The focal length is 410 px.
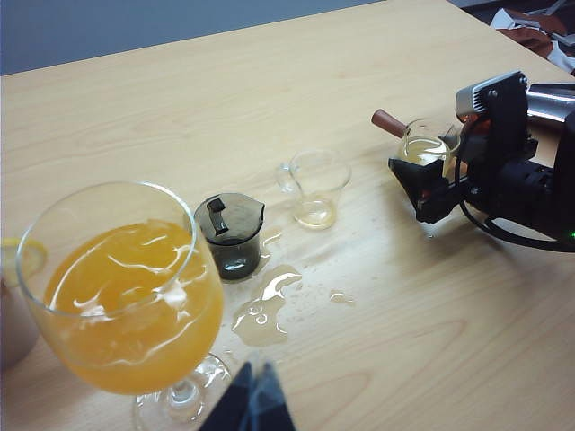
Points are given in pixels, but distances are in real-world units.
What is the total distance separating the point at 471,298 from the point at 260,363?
7.91 inches

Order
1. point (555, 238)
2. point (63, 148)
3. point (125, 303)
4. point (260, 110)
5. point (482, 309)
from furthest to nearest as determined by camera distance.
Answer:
1. point (260, 110)
2. point (63, 148)
3. point (482, 309)
4. point (555, 238)
5. point (125, 303)

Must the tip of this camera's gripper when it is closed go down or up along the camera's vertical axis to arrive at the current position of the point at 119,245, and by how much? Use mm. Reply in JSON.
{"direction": "up", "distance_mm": 25}

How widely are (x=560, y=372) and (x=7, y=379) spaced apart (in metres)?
0.440

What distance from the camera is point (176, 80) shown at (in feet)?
1.919

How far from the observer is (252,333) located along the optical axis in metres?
0.345

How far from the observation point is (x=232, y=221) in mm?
391

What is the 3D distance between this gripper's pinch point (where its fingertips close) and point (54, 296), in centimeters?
11.4

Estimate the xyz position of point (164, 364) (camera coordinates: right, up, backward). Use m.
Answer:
(-0.053, -0.060, -0.166)

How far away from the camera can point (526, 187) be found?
0.347 metres

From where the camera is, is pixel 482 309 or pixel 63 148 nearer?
pixel 482 309

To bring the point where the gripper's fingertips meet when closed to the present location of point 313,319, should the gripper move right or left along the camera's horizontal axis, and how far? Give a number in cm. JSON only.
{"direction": "right", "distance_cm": 2.5}

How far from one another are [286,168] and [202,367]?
243mm

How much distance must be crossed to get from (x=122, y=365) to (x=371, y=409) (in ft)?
0.714

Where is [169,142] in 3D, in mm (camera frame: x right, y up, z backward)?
(-153, 91, -498)

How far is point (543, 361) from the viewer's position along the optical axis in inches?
13.50

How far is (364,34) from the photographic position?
0.702 meters

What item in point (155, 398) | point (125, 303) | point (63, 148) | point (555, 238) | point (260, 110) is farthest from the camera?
point (260, 110)

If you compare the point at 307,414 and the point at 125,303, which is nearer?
the point at 125,303

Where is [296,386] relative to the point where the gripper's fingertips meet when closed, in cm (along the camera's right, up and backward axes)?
(1.0, -9.5, -22.4)

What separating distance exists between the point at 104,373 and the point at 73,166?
371 mm

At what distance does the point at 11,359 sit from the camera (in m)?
0.312

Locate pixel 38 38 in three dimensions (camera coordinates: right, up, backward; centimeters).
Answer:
(-96.1, 66.8, -152.6)

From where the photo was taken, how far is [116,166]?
0.467 metres

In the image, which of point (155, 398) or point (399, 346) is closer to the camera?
point (155, 398)

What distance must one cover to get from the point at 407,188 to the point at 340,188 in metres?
0.073

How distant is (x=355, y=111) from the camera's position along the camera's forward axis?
0.558m
